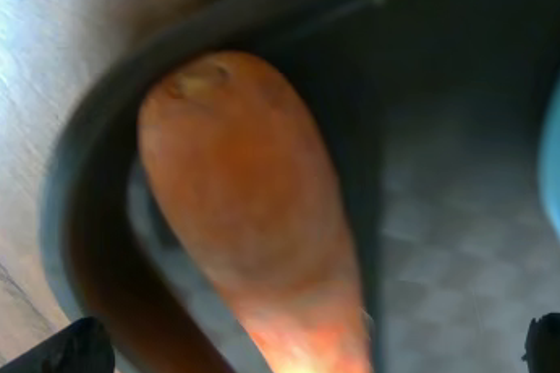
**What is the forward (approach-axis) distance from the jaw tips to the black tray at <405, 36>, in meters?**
0.033

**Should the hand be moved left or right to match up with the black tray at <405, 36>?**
right

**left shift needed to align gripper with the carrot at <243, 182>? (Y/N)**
Y

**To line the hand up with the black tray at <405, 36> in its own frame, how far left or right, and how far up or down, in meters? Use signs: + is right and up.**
(0.017, 0.048)

